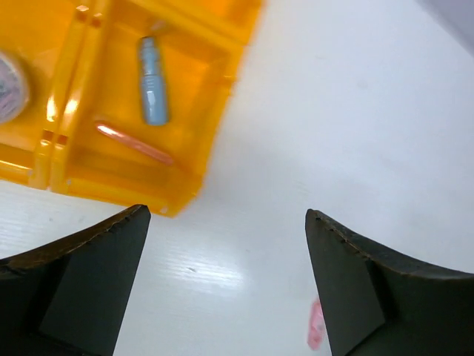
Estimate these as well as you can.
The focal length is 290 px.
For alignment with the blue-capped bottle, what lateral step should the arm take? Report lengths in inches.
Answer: Left: 3.1 in.
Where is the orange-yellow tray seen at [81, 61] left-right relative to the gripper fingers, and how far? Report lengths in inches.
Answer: Left: 4.3 in.
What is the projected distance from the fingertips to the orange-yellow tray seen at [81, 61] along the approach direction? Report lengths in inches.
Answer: 4.6 in.
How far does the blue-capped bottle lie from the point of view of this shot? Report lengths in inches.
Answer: 11.4 in.
